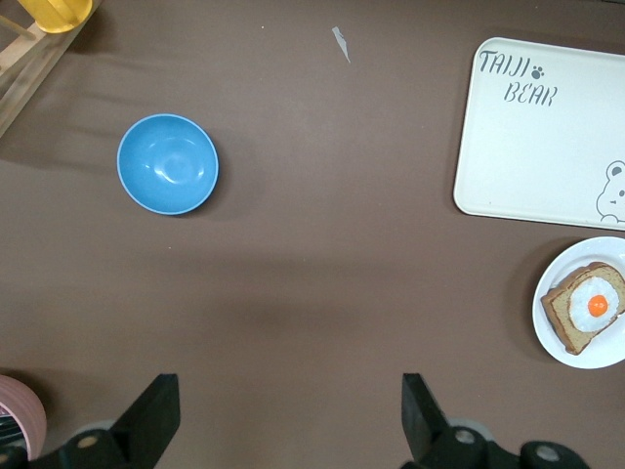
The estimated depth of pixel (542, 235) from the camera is 61.9 centimeters.
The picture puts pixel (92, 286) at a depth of 57.9 centimeters.
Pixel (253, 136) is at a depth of 56.5 centimeters.
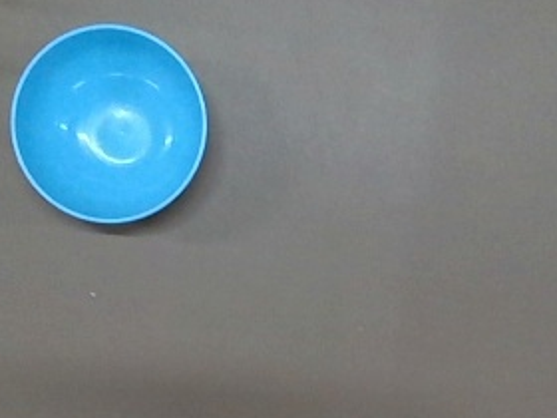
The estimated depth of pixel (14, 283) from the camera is 58.4 centimeters.
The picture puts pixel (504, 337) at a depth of 59.5 centimeters.
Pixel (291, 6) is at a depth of 59.2 centimeters.
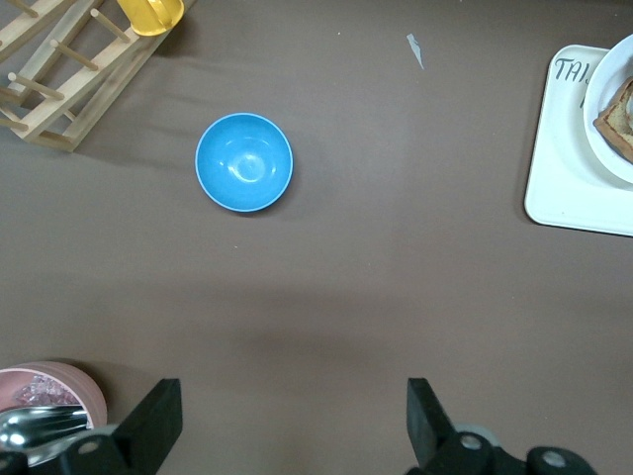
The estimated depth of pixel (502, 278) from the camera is 59.9 centimeters.
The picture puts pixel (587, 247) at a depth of 59.6 centimeters.
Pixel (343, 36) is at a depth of 56.5 centimeters.
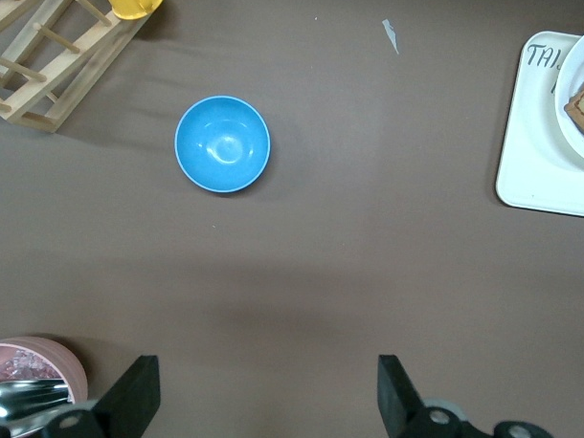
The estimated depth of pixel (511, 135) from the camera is 57.6 centimeters.
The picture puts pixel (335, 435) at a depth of 61.8 centimeters.
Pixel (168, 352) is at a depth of 60.5 centimeters.
